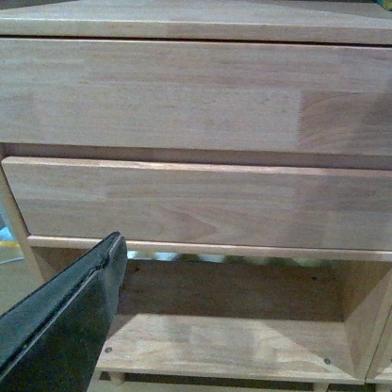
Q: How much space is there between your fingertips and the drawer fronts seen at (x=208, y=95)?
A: Something like 13.5 in.
